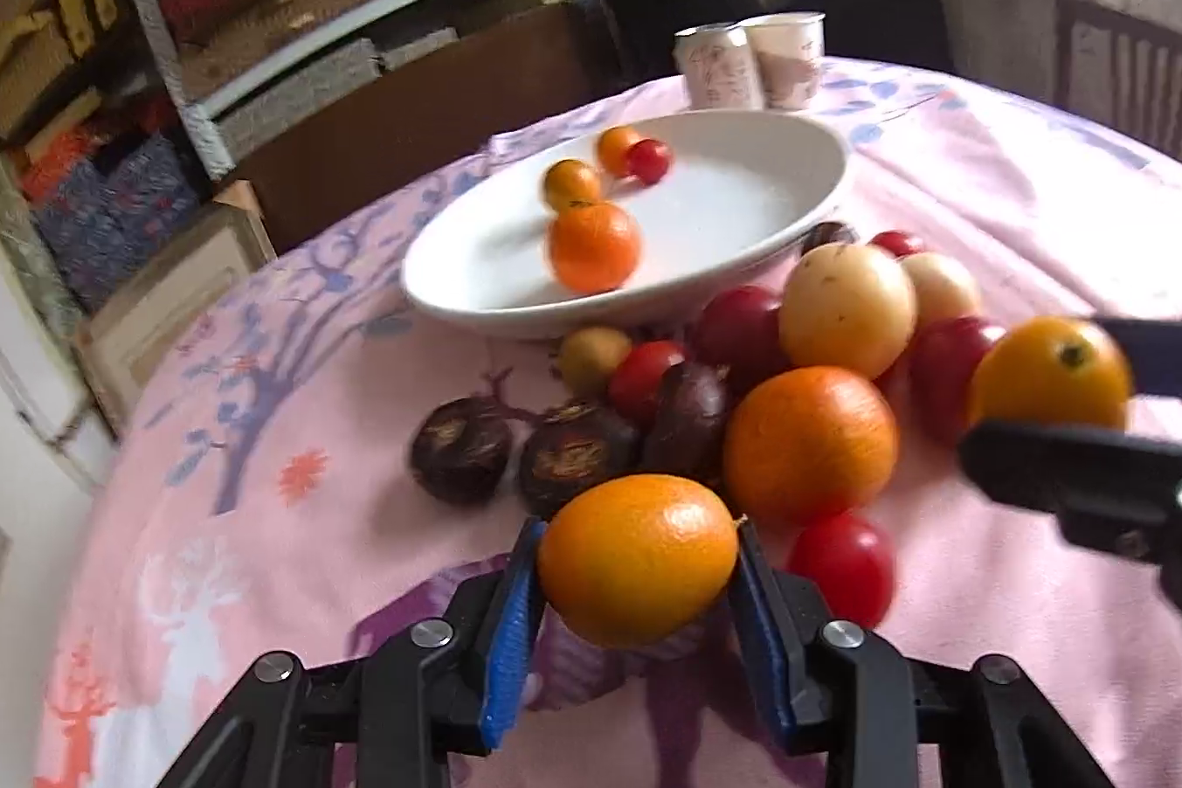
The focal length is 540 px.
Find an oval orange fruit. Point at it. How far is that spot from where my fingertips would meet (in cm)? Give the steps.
Where the fingertips would meet: at (634, 540), depth ≈ 13.1 cm
Oval orange fruit: at (636, 558), depth ≈ 9.3 cm
Forward = object depth - fingertip depth = 9.3 - 13.1 = -3.8 cm
Right of the fingertips ≈ 0.0 cm
Down from the fingertips ≈ -0.7 cm
Distance = sqrt(forward^2 + right^2 + down^2) = sqrt((-3.8)^2 + 0.0^2 + (-0.7)^2) = 3.9 cm
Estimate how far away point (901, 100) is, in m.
0.359
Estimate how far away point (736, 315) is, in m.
0.171
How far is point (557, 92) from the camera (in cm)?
101.2
